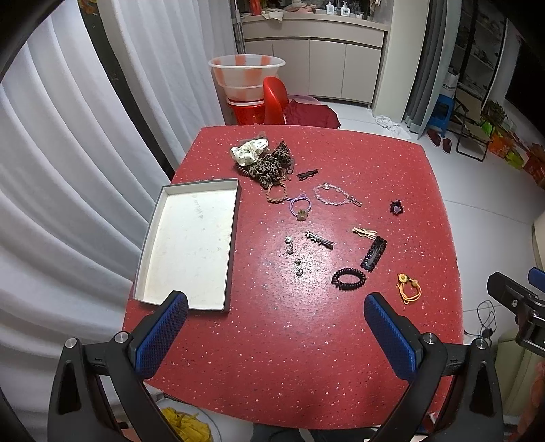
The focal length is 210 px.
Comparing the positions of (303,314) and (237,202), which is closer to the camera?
(303,314)

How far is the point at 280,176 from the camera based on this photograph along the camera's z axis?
0.492m

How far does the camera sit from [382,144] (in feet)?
1.757

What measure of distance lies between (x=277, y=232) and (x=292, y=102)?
39.59 inches

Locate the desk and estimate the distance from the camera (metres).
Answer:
[306, 340], 0.326 metres

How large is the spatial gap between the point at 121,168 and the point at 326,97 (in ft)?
5.739

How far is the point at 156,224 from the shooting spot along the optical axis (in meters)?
0.451

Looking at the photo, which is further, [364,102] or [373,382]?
[364,102]

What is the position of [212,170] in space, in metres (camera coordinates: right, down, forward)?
(-0.164, -0.167, 0.528)

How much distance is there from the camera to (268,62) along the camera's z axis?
1067mm

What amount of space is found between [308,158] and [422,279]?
39.9 centimetres

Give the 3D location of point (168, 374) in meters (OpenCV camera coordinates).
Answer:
(-0.205, 0.277, 0.302)

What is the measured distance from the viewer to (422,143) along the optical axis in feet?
4.319

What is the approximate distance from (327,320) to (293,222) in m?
0.206

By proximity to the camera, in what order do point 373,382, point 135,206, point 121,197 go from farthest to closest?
1. point 135,206
2. point 121,197
3. point 373,382

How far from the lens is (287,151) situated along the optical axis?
1.552 ft

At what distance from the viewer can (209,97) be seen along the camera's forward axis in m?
0.928

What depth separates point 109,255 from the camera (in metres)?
0.495
